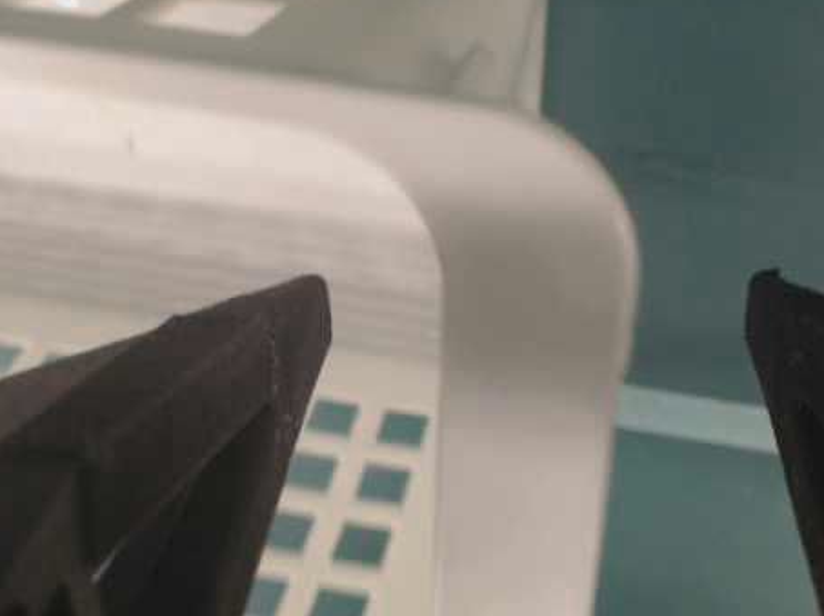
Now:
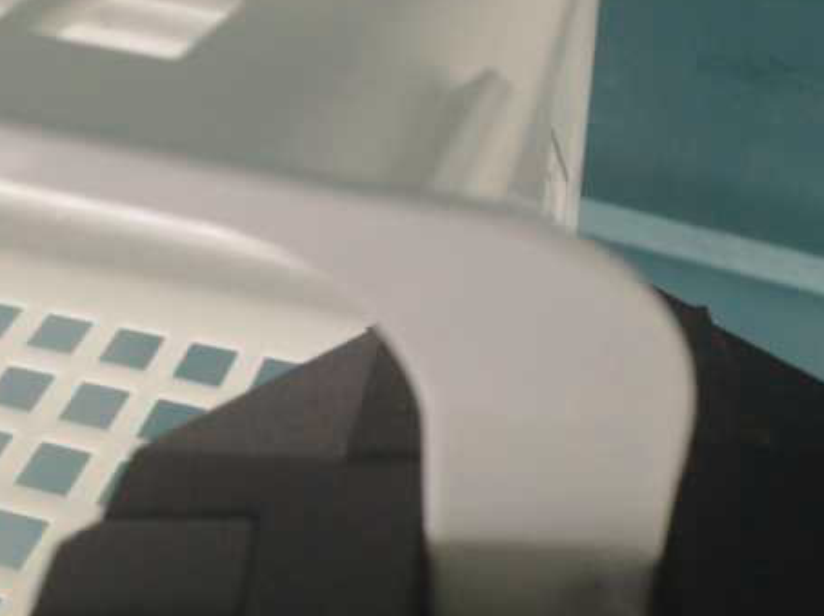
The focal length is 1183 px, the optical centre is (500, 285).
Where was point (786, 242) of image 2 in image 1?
[699, 393]
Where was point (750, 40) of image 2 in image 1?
[594, 131]
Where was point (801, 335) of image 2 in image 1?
[741, 505]
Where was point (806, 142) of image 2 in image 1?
[702, 261]
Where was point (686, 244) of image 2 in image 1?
hidden
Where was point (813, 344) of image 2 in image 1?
[761, 515]
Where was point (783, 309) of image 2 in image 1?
[710, 476]
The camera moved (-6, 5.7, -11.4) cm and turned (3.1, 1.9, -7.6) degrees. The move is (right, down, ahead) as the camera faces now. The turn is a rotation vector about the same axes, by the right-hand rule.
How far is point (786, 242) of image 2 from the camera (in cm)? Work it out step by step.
In image 1: (699, 393)
Lens distortion: small
Corrected for the turn = (699, 393) rotated by (-3.1, -1.9, 7.6) degrees = (640, 480)
Shift in y = 480 - 242 = 238 px
Pixels from centre = 480 - 285 = 195 px
Depth = (focal length * move down - pixels from centre * move ahead) / shift = (1183 * 5.7 - 195 * (-11.4)) / 238 = (6743.1 - (-2223)) / 238 = 8966.1 / 238 = 37.7 cm
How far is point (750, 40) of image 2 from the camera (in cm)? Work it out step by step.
In image 1: (594, 131)
Lens distortion: small
Corrected for the turn = (594, 131) rotated by (-3.1, -1.9, 7.6) degrees = (569, 207)
Shift in x = 569 - 750 = -181 px
Pixels from centre = 569 - 500 = 69 px
Depth = (focal length * move right - pixels from centre * move ahead) / shift = (1183 * (-6) - 69 * (-11.4)) / (-181) = (-7098 - (-786.6)) / (-181) = -6311.4 / (-181) = 34.9 cm
